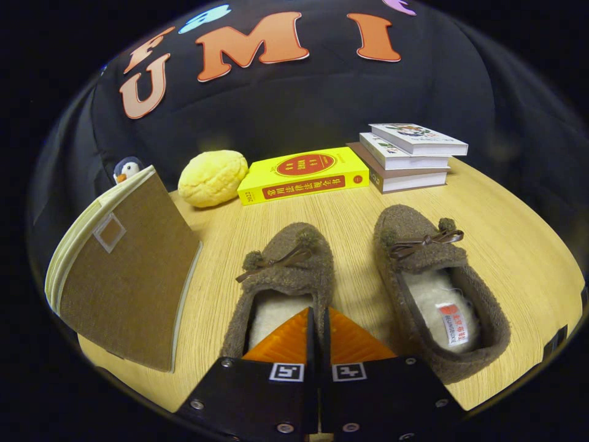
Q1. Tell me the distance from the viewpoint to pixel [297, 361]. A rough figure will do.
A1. It's roughly 7 cm from the lens.

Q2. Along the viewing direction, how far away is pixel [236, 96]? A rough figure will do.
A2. Around 49 cm.

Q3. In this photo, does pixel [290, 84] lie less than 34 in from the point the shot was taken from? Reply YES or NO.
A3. YES

